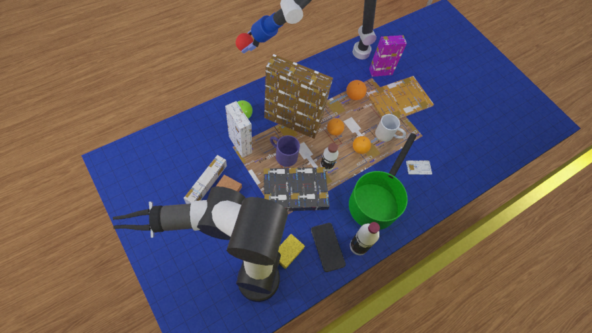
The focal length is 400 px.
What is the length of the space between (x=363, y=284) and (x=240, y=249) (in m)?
1.500

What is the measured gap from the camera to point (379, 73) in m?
1.580

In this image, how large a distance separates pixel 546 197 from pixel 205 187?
2119 mm

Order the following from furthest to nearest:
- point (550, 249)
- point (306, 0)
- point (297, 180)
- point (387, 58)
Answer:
point (550, 249), point (387, 58), point (297, 180), point (306, 0)

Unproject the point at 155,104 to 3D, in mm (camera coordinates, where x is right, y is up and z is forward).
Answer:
(-862, 379, 2462)

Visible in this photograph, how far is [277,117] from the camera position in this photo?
142.5cm

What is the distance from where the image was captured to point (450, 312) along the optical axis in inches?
80.80

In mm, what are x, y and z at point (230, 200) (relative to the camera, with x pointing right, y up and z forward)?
(-157, -82, 967)

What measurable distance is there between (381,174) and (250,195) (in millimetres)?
433

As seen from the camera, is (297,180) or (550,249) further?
(550,249)

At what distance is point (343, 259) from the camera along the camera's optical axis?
1.241m

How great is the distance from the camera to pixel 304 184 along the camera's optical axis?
1.323 m

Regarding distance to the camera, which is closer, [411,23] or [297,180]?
[297,180]

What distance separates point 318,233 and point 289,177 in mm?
208

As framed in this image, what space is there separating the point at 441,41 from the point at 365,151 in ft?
2.286

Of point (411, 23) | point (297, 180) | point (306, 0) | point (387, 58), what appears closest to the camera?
point (306, 0)

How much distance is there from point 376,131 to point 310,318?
104.1cm

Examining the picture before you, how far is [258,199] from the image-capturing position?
2.491ft

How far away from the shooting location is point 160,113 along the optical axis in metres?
2.437

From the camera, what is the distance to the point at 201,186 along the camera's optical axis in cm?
127.0

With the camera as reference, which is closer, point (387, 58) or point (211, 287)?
point (211, 287)

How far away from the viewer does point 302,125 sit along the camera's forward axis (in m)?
1.400

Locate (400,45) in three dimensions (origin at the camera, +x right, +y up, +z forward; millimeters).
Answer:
(380, 438, 1457)
